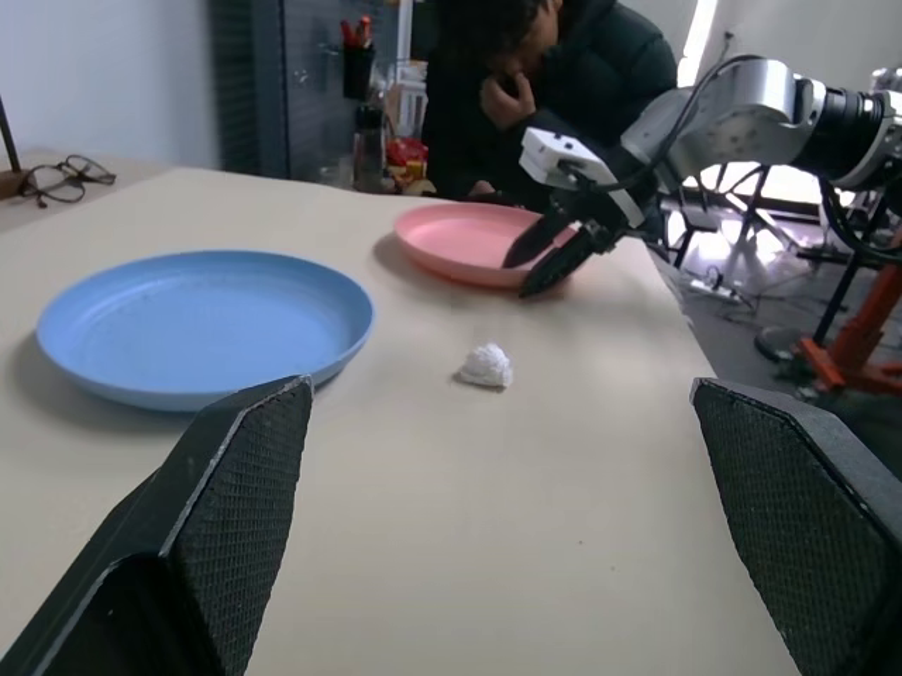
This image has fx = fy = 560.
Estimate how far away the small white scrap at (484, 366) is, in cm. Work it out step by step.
Physical span ≈ 3.1 cm
Opposite edges: (462, 366), (512, 366)
Apparent span = 512 - 462 = 50 px
Depth = focal length * physical span / apparent span = 560 * 3.1 / 50 = 34.7 cm
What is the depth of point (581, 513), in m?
0.258
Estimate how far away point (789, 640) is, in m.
0.074
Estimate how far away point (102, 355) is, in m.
0.310
